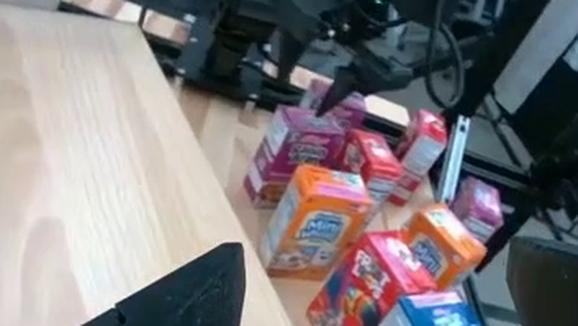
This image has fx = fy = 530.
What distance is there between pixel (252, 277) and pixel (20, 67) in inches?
10
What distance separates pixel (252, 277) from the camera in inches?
14
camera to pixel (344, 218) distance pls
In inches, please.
21
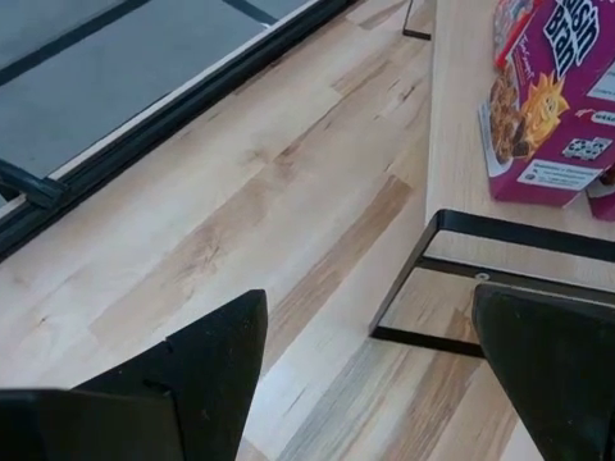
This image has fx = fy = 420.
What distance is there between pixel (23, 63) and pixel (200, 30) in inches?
25
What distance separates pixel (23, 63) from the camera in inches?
59
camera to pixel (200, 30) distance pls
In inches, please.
65
